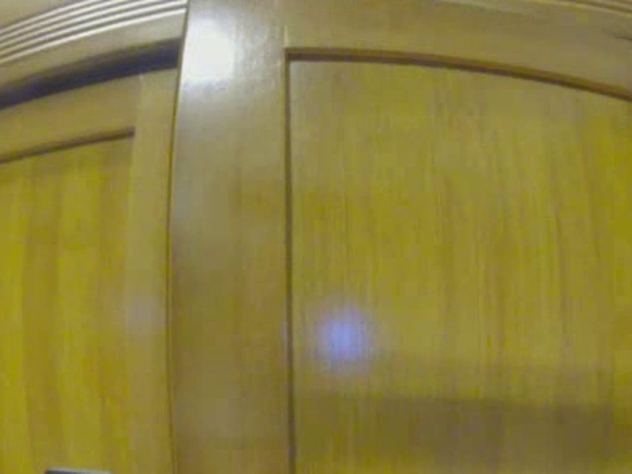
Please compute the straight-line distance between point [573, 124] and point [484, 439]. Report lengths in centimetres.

11.9 centimeters

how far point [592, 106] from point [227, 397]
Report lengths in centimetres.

15.9 centimeters

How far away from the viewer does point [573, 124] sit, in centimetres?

15.4 centimeters

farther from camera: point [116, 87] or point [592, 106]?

point [116, 87]

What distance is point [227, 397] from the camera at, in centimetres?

13.4 centimeters

